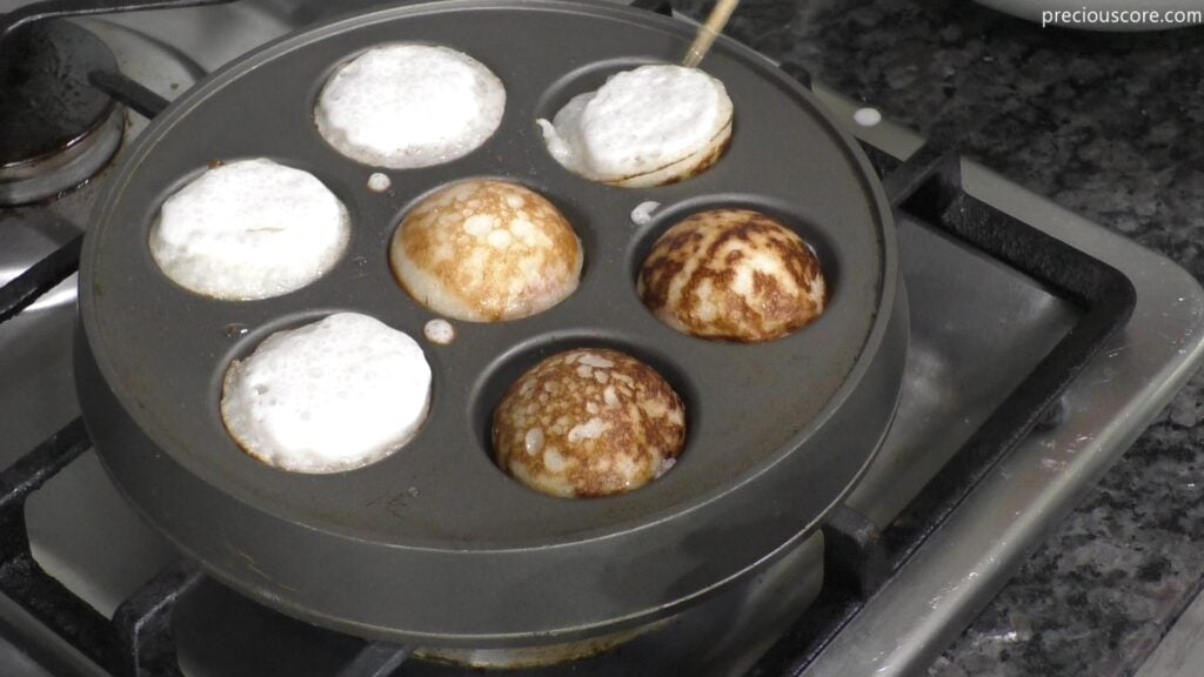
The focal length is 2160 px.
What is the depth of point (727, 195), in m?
0.602
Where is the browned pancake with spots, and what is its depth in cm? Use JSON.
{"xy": [588, 426], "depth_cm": 54.2}
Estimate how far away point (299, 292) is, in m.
0.576
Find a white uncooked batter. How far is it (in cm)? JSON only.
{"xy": [328, 395], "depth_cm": 55.0}
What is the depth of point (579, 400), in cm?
54.4
